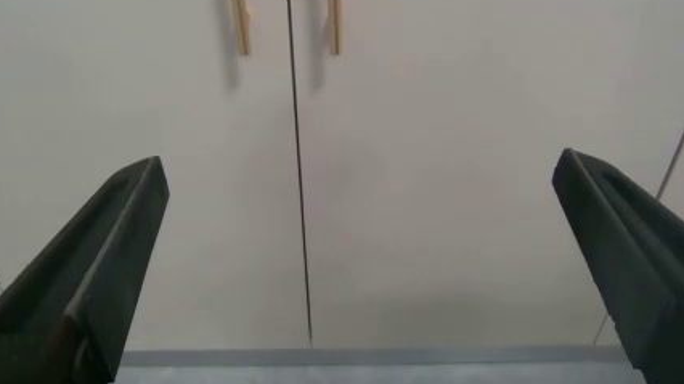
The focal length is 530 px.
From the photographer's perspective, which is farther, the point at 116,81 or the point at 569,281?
the point at 569,281

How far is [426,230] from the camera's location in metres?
0.615

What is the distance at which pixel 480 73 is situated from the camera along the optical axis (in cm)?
50.0

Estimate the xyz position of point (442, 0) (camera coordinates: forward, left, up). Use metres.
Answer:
(0.456, -0.086, 0.165)

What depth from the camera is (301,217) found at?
1.941 ft

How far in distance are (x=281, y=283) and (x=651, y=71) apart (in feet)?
1.503

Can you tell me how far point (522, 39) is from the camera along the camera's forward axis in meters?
0.483

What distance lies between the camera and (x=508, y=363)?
81.9 cm

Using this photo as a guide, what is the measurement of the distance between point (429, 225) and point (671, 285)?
20.56 inches

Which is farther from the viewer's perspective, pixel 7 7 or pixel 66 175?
pixel 66 175

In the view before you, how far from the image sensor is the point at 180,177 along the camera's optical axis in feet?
1.797

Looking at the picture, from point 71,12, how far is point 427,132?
345 millimetres

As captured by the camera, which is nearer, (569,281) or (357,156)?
(357,156)

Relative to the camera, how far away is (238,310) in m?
0.677

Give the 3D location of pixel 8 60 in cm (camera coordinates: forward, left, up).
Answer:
(46.1, 30.1, 11.9)

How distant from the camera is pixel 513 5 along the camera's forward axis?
46.2 centimetres

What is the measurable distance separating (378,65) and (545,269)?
354 millimetres
